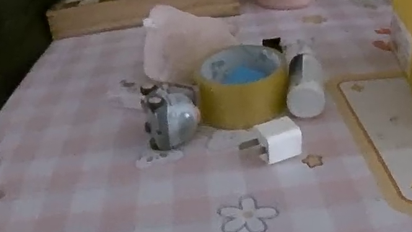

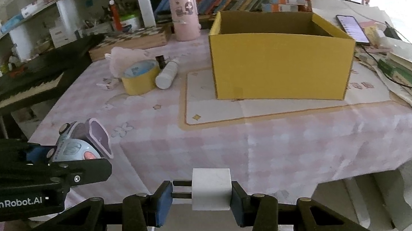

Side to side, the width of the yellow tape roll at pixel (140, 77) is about 8.1 centimeters.
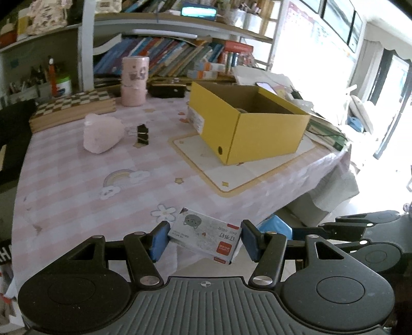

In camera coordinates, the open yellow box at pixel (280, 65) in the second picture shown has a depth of 29.9 centimeters.
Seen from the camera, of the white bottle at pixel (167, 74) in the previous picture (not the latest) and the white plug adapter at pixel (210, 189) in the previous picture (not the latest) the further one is the white bottle.
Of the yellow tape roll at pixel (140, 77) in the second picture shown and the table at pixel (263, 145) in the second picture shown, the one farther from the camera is the yellow tape roll.
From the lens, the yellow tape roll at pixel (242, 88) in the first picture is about 37.6 centimeters away.
